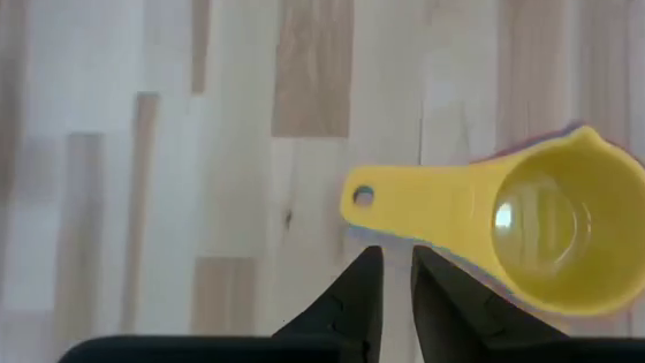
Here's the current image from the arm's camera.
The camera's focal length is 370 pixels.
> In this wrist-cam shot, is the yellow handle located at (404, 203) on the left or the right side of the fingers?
right
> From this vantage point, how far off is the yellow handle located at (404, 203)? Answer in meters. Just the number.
0.184
